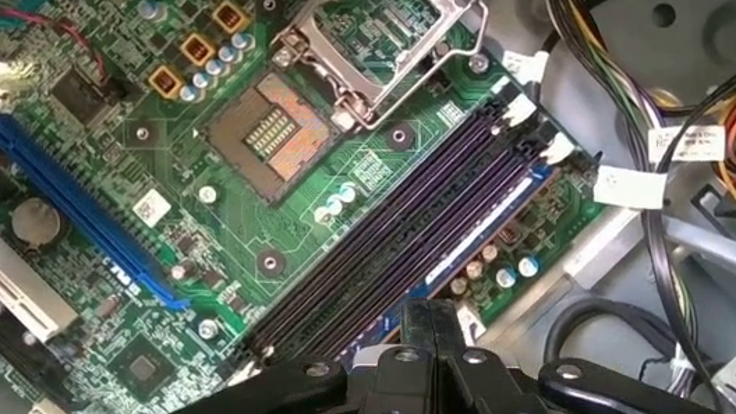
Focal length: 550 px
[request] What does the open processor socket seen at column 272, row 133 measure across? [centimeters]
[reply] Maybe 4.0 centimeters.
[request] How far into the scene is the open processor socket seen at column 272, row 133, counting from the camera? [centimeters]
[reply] It's roughly 22.6 centimeters from the lens.
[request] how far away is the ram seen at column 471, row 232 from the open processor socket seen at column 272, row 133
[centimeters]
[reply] I'd say 9.0 centimeters.
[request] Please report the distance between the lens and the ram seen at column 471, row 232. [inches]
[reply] The depth is 8.5 inches.
